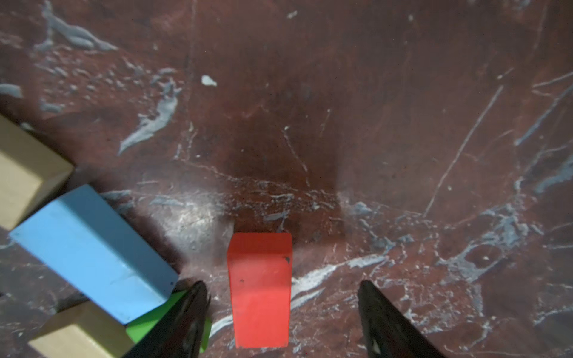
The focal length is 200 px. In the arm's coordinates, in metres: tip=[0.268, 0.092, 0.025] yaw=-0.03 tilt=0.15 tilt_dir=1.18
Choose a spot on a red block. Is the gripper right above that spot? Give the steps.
Red block: pixel (259, 254)
Spot straight below the gripper: (283, 289)
Error right in the picture: about -0.011 m
Error up in the picture: about 0.020 m
Picture right, in the arm's axes = (cos(yaw), sin(yaw)) = (cos(-0.03), sin(-0.03)) = (1.000, -0.030)
Picture up, in the arm's axes = (-sin(yaw), cos(yaw)) = (0.030, 1.000)
Move = error right * picture right + error up * picture up = -0.011 * (1.000, -0.030) + 0.020 * (0.030, 1.000) = (-0.010, 0.020) m
New position = tip + move = (0.268, 0.092) + (-0.010, 0.020) = (0.258, 0.112) m
Distance to move = sqrt((-0.010)^2 + 0.020^2) = 0.022 m
Lined up (within 0.02 m)? 0.022 >= 0.02, so no
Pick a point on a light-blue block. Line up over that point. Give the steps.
Light-blue block: pixel (76, 235)
Spot straight below the gripper: (283, 289)
Error right in the picture: about -0.083 m
Error up in the picture: about 0.031 m
Picture right, in the arm's axes = (cos(yaw), sin(yaw)) = (cos(-0.03), sin(-0.03)) = (1.000, -0.030)
Picture up, in the arm's axes = (-sin(yaw), cos(yaw)) = (0.030, 1.000)
Move = error right * picture right + error up * picture up = -0.083 * (1.000, -0.030) + 0.031 * (0.030, 1.000) = (-0.082, 0.033) m
New position = tip + move = (0.268, 0.092) + (-0.082, 0.033) = (0.186, 0.125) m
Distance to move = sqrt((-0.082)^2 + 0.033^2) = 0.088 m
Lined up to begin with (within 0.02 m)? 0.088 >= 0.02, so no
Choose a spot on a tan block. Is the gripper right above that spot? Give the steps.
Tan block: pixel (82, 332)
Spot straight below the gripper: (283, 289)
Error right in the picture: about -0.101 m
Error up in the picture: about -0.025 m
Picture right, in the arm's axes = (cos(yaw), sin(yaw)) = (cos(-0.03), sin(-0.03)) = (1.000, -0.030)
Picture up, in the arm's axes = (-sin(yaw), cos(yaw)) = (0.030, 1.000)
Move = error right * picture right + error up * picture up = -0.101 * (1.000, -0.030) + (-0.025) * (0.030, 1.000) = (-0.102, -0.022) m
New position = tip + move = (0.268, 0.092) + (-0.102, -0.022) = (0.166, 0.070) m
Distance to move = sqrt((-0.102)^2 + (-0.022)^2) = 0.104 m
Lined up (within 0.02 m)? 0.104 >= 0.02, so no
